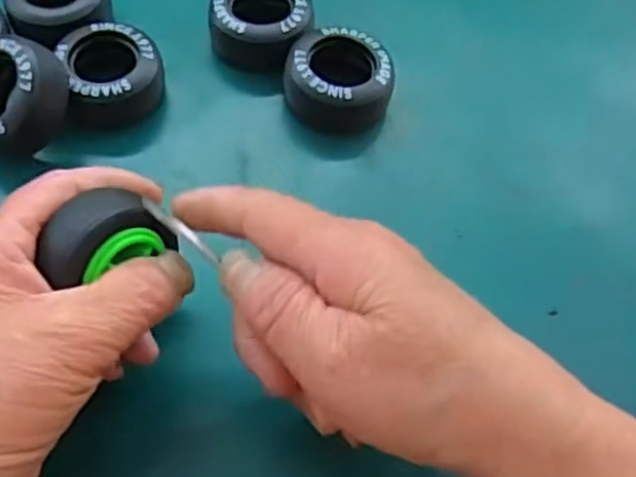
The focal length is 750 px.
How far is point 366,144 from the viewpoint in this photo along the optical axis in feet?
1.154

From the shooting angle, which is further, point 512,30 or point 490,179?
point 512,30

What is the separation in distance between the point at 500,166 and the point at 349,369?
7.32 inches

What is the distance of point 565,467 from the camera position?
0.627 feet

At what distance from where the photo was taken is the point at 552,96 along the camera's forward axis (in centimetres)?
38.3

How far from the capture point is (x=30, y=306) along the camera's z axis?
21.2 centimetres

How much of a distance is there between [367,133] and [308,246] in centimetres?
14.9

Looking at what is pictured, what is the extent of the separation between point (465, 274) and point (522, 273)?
0.080 feet

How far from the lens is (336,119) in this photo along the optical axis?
350 mm

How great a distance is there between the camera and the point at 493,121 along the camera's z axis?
1.217 feet

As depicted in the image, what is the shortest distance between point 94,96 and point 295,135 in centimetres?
9.1

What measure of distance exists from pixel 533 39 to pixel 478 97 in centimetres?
5.3

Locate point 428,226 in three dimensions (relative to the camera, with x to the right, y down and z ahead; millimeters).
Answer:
(47, -5, 325)

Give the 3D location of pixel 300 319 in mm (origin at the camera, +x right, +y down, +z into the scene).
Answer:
(-5, 22, 209)

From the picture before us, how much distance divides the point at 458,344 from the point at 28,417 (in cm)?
11.7

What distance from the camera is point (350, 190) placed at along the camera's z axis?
0.334 meters

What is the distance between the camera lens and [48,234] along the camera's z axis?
234 millimetres

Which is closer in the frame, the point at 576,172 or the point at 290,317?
the point at 290,317

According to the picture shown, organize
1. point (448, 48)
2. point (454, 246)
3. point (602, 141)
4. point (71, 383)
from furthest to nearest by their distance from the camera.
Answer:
point (448, 48)
point (602, 141)
point (454, 246)
point (71, 383)

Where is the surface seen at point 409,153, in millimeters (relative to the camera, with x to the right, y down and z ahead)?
(42, -39, 350)

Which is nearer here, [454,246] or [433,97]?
[454,246]

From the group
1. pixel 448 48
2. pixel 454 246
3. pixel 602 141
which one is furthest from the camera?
pixel 448 48

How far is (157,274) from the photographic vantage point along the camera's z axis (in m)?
0.235
